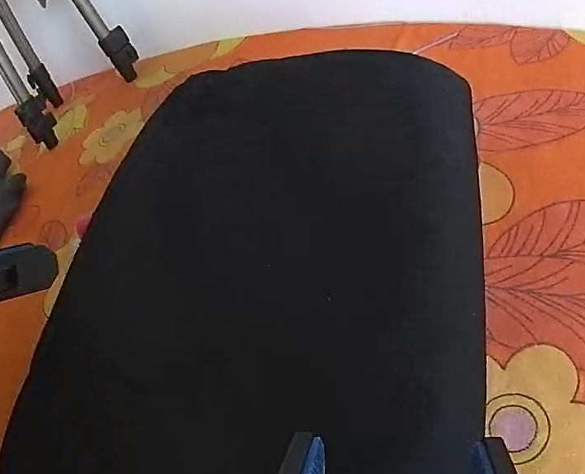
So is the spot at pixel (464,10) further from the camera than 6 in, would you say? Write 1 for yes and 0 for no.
1
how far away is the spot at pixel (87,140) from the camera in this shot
0.393 m
